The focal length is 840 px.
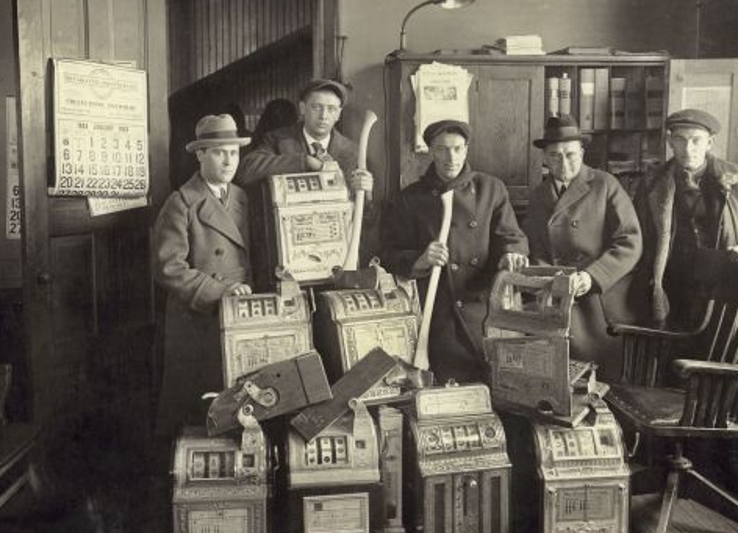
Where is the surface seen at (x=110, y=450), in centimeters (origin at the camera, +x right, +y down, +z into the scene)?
(-125, 89, 401)

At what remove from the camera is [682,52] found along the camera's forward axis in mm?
5245

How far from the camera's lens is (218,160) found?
135 inches

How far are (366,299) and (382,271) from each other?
0.15 meters

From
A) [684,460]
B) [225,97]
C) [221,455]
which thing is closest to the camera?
[221,455]

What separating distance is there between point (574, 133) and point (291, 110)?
7.11ft

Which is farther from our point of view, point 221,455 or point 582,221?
point 582,221

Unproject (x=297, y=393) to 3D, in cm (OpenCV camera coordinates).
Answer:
(-26, 47, 307)

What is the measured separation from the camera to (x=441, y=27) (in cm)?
500

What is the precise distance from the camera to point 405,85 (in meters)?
4.62

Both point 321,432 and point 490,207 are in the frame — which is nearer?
point 321,432

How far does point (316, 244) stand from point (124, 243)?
1139 millimetres

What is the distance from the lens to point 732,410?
3310mm

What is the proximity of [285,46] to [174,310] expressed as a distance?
12.5 feet

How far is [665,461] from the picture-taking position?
3.59m

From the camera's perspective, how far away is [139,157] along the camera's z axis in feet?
12.9

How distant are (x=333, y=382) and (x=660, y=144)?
8.77 ft

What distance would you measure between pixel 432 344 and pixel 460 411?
571mm

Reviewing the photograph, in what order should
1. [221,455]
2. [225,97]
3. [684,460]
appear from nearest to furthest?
[221,455], [684,460], [225,97]

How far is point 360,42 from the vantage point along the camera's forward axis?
4928 mm

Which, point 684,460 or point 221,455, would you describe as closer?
point 221,455

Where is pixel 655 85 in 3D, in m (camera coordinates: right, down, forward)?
(1.65, -1.05, 4.86)

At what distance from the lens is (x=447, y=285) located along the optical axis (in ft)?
12.2
